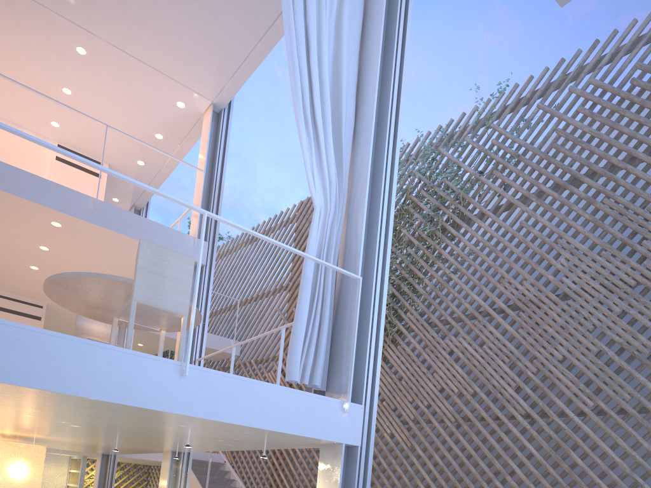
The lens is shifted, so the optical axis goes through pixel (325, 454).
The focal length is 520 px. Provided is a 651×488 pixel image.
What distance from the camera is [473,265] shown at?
12.6 feet

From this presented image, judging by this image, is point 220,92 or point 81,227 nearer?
point 81,227

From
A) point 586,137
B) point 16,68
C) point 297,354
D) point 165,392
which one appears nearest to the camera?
point 165,392

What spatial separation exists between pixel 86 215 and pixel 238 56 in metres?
1.39

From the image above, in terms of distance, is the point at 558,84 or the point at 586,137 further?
the point at 586,137

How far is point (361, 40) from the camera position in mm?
2281

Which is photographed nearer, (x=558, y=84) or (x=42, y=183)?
(x=42, y=183)

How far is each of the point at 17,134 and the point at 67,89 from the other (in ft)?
10.3

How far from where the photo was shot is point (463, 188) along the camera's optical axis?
394 centimetres

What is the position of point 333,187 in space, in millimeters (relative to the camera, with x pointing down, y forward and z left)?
(-1099, 2151, -33)

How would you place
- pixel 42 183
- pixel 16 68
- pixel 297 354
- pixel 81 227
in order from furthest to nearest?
1. pixel 16 68
2. pixel 81 227
3. pixel 42 183
4. pixel 297 354

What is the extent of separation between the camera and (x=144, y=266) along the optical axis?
1.72 m

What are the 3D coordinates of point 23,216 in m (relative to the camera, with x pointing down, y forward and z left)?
(-1.47, 3.23, 1.87)

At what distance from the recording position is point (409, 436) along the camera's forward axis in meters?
4.07

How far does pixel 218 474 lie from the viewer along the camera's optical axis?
5.68 metres

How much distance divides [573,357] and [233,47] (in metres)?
2.85

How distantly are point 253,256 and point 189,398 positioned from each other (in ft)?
16.6

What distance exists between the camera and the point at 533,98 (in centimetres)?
371

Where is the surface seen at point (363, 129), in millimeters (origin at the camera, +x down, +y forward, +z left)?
(-1352, 2180, -160)

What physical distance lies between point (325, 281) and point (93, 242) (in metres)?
2.18

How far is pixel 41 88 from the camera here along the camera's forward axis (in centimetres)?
375

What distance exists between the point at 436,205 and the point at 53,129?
3.13 metres

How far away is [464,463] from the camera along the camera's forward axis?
148 inches
